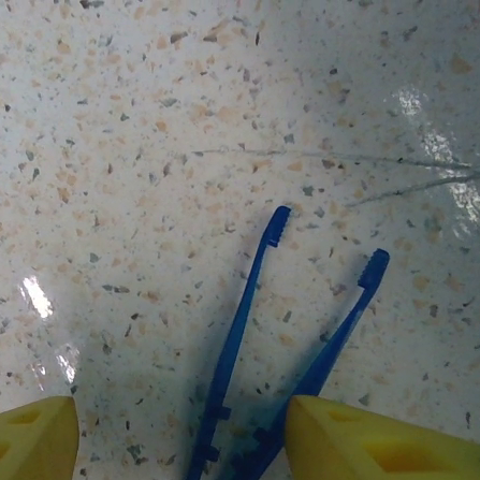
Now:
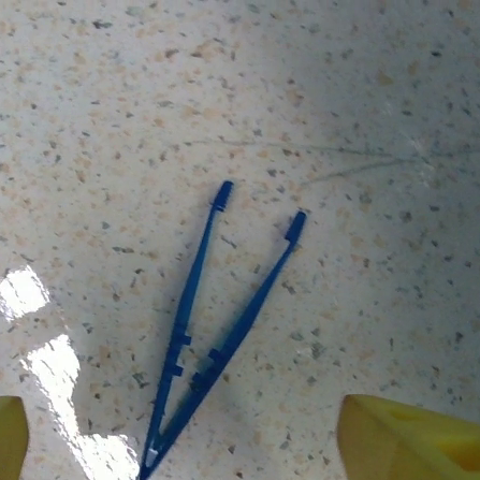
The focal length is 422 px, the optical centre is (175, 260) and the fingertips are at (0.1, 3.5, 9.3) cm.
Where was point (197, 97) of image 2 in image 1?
[210, 93]
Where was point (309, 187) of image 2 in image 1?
[357, 210]
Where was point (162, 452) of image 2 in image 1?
out of view
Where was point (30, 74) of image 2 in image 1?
[3, 68]
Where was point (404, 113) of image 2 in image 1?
out of view
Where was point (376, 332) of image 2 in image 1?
[447, 403]
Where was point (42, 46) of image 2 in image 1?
[17, 33]
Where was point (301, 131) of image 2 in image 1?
[347, 136]
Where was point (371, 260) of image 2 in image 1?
[440, 307]
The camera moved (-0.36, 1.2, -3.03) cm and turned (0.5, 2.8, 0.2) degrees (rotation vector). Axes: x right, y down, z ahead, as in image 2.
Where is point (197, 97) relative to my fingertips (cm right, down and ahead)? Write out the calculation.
Match in image 1: (210, 93)
Lens distortion: small
Without the rotation = (210, 93) rotated by (-0.5, -2.8, -0.2) degrees = (189, 98)
Disparity in x = 189 - 197 = -8 px, too small to triangulate
Estimated depth ≈ 14.0 cm
Right of the camera = (x - centre x) × depth / focal length = (197 - 175) × 14.0 / 422 = 0.7 cm
Down from the camera = (y - centre y) × depth / focal length = (97 - 260) × 14.0 / 422 = -5.4 cm
Offset = (right, down, depth) - fingertips = (0.7, -5.4, 14.0) - (0.1, 3.5, 9.3) = (0.6, -8.9, 4.7) cm
Between the fingers? no
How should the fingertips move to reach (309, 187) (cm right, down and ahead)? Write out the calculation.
Match in image 1: (357, 210)
Lens distortion: small
Without the rotation = (357, 210) rotated by (-0.5, -2.8, -0.2) degrees = (333, 214)
Disparity in y = 214 - 187 = 27 px
Pixels from centre = 214 - 260 = -46 px
Depth = (focal length × move down - pixels from centre × move ahead) / disparity = (422 × 1.2 - (-46) × (-3.03)) / 27 = (506.4 - 139.38) / 27 = 367.02 / 27 = 13.6 cm
Right of the camera = (x - centre x) × depth / focal length = (309 - 175) × 13.6 / 422 = 4.3 cm
Down from the camera = (y - centre y) × depth / focal length = (187 - 260) × 13.6 / 422 = -2.4 cm
Offset = (right, down, depth) - fingertips = (4.3, -2.4, 13.6) - (0.1, 3.5, 9.3) = (4.2, -5.9, 4.3) cm
Between the fingers? no
